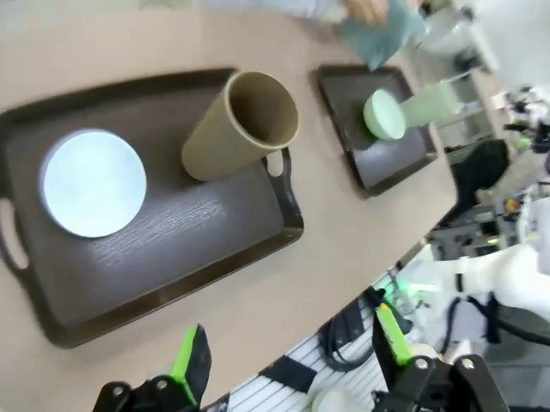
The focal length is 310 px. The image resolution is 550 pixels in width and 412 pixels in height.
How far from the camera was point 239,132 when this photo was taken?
0.28 meters

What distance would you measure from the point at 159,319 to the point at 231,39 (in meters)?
0.49

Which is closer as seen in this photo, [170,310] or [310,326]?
[170,310]

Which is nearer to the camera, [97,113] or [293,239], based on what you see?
[97,113]

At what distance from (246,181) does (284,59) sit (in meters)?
0.29

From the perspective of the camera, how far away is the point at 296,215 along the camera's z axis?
50.0cm

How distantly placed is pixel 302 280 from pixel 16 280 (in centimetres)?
43.9

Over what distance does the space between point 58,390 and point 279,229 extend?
40.9 cm

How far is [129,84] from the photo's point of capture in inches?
14.65

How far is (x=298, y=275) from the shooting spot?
1.748 feet

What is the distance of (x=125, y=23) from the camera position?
383 mm

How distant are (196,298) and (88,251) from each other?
15.9 centimetres

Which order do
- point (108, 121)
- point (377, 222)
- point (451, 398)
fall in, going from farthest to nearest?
point (377, 222)
point (108, 121)
point (451, 398)

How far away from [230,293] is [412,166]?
0.55 m

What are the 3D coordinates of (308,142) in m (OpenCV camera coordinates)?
(0.073, -0.134, 0.582)

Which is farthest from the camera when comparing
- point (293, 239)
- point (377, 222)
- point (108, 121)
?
point (377, 222)

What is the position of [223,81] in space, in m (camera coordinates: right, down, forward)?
(-0.078, -0.216, 0.481)

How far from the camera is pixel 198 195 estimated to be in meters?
0.43

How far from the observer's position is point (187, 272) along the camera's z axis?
402 millimetres

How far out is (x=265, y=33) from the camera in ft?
1.90

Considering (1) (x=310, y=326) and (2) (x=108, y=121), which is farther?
(1) (x=310, y=326)

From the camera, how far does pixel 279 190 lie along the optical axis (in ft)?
1.69

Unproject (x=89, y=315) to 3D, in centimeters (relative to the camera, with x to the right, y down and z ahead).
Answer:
(-21.2, 12.1, 31.0)
